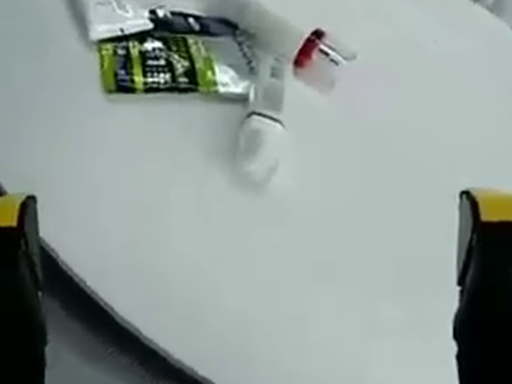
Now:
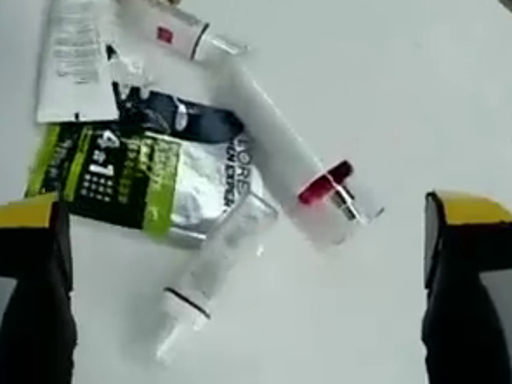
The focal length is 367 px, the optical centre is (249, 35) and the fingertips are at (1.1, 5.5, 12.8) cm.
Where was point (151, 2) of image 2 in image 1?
out of view
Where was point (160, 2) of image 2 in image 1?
out of view
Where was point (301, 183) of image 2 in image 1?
[294, 49]
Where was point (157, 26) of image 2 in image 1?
out of view
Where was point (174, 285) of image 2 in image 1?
[251, 110]
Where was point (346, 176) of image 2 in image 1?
[323, 36]
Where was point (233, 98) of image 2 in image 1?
[225, 7]
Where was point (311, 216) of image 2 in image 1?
[306, 73]
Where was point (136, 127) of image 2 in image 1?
[168, 32]
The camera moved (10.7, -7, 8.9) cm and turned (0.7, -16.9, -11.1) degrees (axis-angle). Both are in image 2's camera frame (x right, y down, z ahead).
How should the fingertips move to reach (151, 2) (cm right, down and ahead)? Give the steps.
Same point in image 1: out of view, so can't triangulate
Depth ≈ 32.3 cm
Right of the camera ≈ -8.8 cm
Down from the camera ≈ -2.9 cm
From the fingertips = (right, down, depth) - fingertips = (-8.8, -2.9, 32.3) - (1.1, 5.5, 12.8) = (-9.9, -8.4, 19.5) cm
Is that point where the fingertips would close? no
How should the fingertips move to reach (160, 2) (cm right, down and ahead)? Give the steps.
Same point in image 1: out of view, so can't triangulate
Depth ≈ 32.7 cm
Right of the camera ≈ -8.1 cm
Down from the camera ≈ -3.0 cm
From the fingertips = (right, down, depth) - fingertips = (-8.1, -3.0, 32.7) - (1.1, 5.5, 12.8) = (-9.2, -8.5, 19.9) cm
Is that point where the fingertips would close? no
